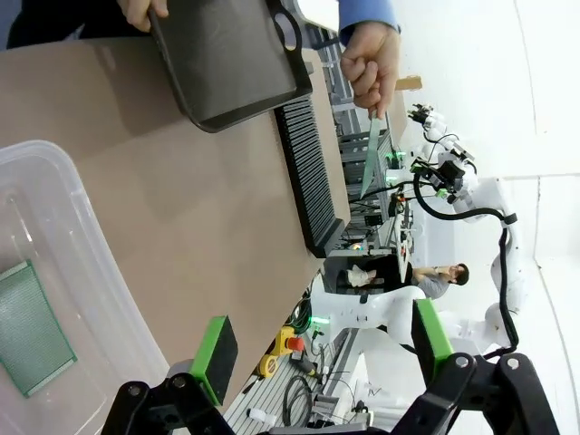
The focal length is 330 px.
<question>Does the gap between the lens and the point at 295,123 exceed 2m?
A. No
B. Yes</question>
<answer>A. No</answer>
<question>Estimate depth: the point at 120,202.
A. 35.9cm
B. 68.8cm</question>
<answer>A. 35.9cm</answer>
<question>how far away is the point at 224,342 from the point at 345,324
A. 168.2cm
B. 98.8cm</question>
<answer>B. 98.8cm</answer>
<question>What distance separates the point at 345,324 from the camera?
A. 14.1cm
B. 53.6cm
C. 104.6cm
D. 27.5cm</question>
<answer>C. 104.6cm</answer>
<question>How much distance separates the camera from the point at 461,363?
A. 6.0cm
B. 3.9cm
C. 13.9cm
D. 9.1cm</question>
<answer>D. 9.1cm</answer>
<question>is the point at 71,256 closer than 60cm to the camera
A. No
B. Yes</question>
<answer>B. Yes</answer>
